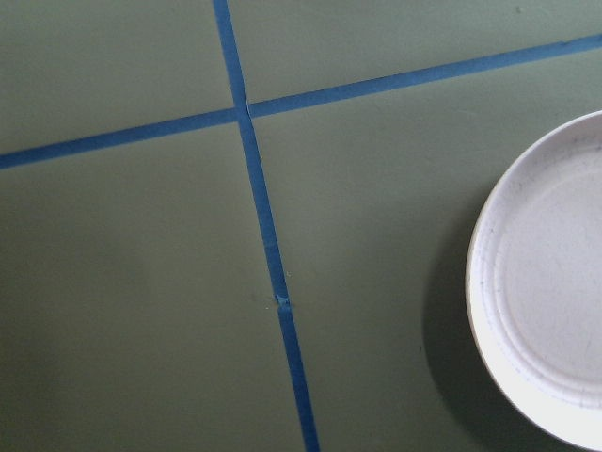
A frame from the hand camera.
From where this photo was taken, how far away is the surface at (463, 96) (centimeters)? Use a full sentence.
The depth of the surface at (463, 96) is 31.2 cm.
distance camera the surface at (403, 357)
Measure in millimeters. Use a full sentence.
In camera coordinates, the surface at (403, 357) has a depth of 314 mm.
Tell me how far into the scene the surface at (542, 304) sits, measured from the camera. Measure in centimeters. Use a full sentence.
Looking through the camera, the surface at (542, 304) is about 31.2 cm away.
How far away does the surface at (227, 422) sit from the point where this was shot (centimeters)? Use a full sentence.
In this image, the depth of the surface at (227, 422) is roughly 31.0 cm.
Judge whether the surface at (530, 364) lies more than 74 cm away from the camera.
No
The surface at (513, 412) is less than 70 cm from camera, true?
Yes
